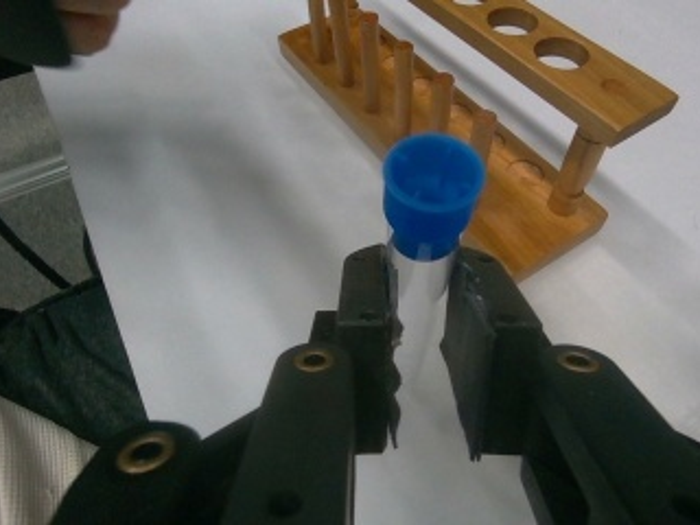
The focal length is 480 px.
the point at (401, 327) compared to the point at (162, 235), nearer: point at (401, 327)
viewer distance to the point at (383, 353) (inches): 2.9
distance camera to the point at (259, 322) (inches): 9.0
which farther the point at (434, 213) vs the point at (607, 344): point at (607, 344)
